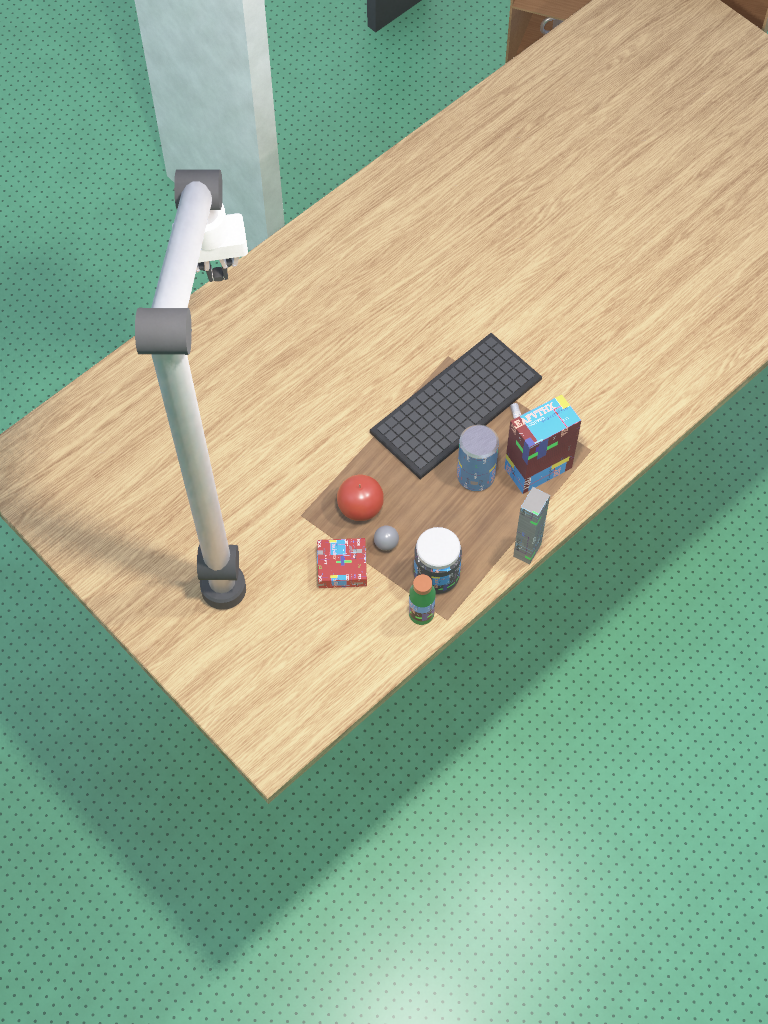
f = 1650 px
Along the camera's viewing axis, the box at x=531, y=525 is 2.7 m out.
The point at x=33, y=622 sits 3.6 m from the camera.
Of the pair the point at x=416, y=593 and the point at x=140, y=335, the one farther out is the point at x=416, y=593.
A string stretched from the box at x=531, y=525 to the point at x=545, y=478 would measure 0.2 m.
